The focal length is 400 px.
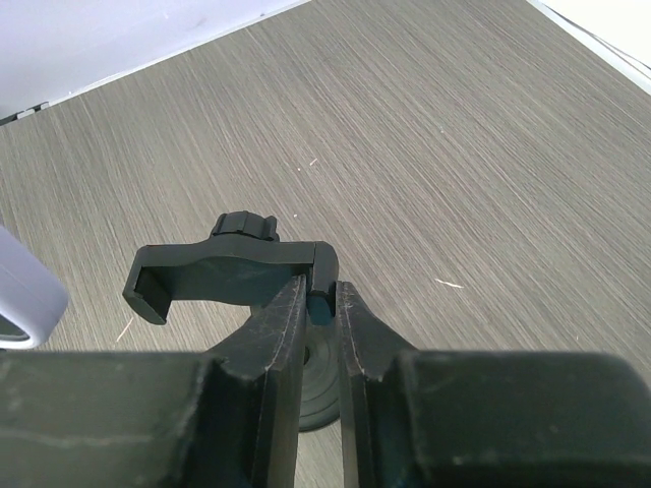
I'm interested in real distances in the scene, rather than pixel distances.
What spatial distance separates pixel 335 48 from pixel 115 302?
38.6cm

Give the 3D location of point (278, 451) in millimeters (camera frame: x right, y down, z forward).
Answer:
(-9, 37, 71)

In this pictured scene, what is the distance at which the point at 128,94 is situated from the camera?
480 millimetres

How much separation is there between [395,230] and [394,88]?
0.609 ft

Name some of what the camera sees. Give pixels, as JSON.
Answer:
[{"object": "phone", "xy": [22, 290]}]

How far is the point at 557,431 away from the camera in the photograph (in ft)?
0.10

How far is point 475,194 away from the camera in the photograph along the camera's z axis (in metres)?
0.40

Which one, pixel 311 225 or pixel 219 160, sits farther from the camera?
pixel 219 160

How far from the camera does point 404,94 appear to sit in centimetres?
45.8

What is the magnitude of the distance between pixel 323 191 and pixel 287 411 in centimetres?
33.3

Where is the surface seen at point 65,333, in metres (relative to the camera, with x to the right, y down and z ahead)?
(-0.235, 0.081, 0.354)

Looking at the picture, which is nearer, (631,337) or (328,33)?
(631,337)

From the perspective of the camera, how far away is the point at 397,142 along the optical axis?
42.8cm

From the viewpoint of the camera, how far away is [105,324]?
356 mm

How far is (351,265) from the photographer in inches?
14.53

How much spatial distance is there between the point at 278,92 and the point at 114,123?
19.4 cm

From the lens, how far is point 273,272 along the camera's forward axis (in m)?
0.14
